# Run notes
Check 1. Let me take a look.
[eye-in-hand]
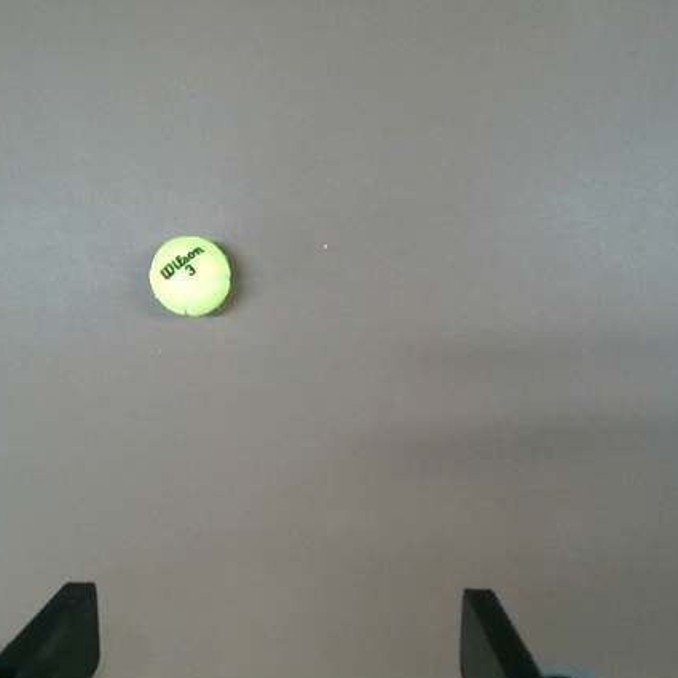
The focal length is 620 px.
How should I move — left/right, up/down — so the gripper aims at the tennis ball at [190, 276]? 98 mm left / 125 mm up
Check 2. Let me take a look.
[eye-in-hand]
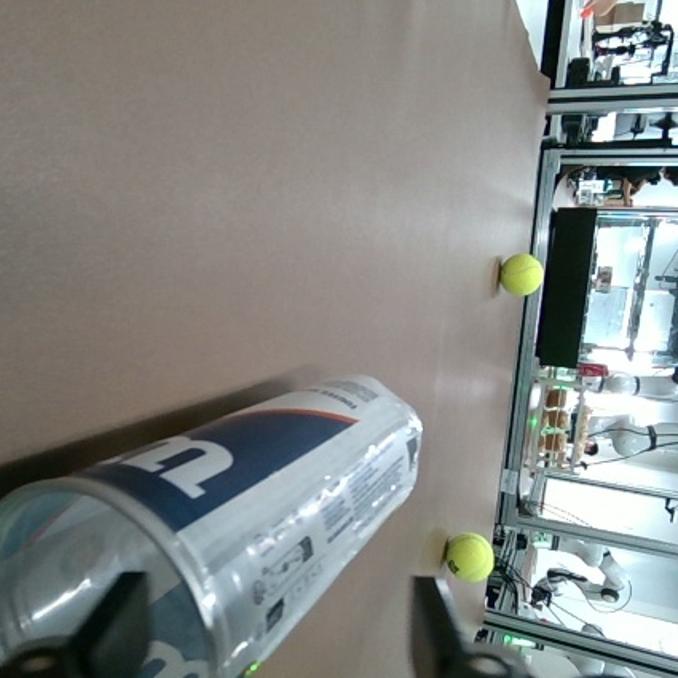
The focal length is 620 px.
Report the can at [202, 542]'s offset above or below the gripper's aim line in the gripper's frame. 26 mm up
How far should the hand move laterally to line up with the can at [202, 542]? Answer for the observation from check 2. 18 mm left
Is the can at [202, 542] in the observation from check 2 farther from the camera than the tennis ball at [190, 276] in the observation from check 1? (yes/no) No
